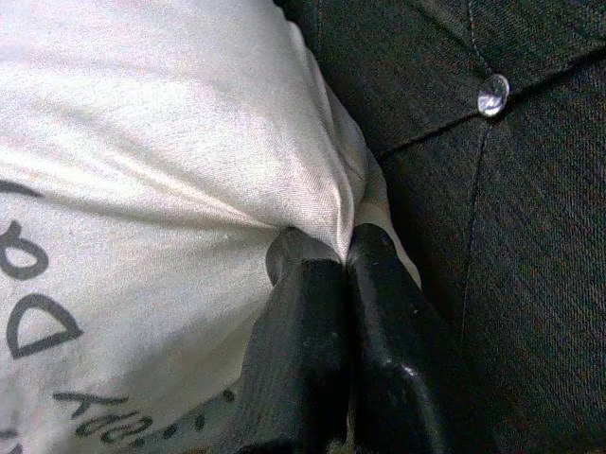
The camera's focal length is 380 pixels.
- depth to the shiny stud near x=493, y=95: 7.0 inches
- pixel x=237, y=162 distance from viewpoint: 3.6 inches
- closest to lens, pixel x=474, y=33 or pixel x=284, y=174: pixel x=284, y=174
